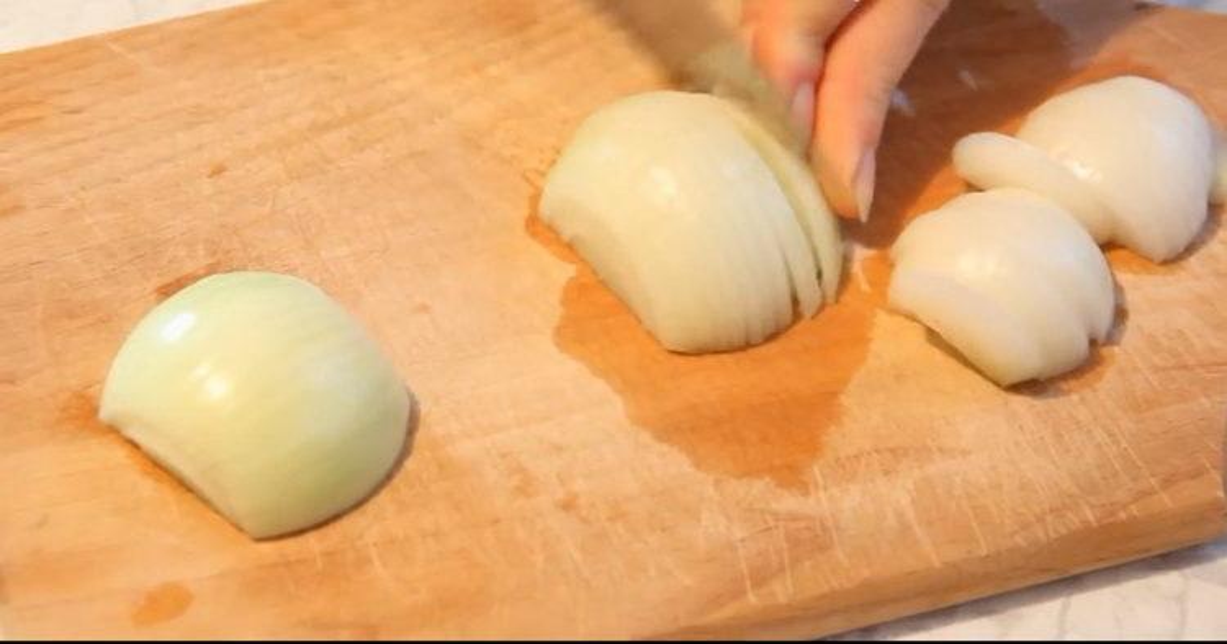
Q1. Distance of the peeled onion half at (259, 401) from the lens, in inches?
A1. 20.5

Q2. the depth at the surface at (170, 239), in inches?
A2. 23.3

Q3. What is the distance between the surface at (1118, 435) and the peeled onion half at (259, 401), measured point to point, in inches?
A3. 8.1

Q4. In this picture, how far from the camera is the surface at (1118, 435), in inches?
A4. 21.6

